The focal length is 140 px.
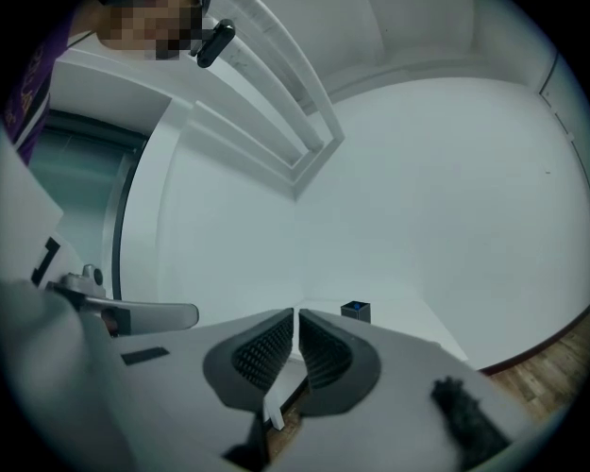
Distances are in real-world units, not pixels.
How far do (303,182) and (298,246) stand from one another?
54.8 cm

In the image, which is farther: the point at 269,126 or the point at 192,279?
the point at 269,126

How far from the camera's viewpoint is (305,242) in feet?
3.648

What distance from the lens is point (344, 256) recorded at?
0.939 metres

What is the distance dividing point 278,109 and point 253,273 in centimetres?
100.5

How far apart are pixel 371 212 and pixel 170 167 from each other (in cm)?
109.1

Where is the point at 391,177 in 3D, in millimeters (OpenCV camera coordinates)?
(638, -392, 801)

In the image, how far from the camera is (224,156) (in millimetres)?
656

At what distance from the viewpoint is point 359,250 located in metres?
0.886

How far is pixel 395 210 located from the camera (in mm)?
780

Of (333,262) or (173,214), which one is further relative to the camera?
(333,262)

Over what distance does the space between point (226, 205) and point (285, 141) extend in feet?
2.545

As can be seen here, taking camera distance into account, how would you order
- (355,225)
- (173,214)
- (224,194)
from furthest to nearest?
(355,225), (224,194), (173,214)

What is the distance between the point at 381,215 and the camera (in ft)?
2.707

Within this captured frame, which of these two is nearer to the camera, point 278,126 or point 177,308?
point 177,308

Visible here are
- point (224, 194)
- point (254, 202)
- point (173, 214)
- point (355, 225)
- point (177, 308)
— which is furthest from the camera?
point (355, 225)

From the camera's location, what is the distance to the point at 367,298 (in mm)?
820

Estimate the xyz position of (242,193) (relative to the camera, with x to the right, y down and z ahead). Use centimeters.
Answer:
(-28.9, -23.5, 73.7)

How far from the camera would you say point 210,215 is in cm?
56.4

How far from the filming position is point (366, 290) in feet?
2.726

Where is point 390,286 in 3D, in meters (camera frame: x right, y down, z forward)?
(0.587, 0.311, 0.755)

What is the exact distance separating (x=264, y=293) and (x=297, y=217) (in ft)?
2.166

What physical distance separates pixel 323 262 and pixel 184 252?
2.778ft
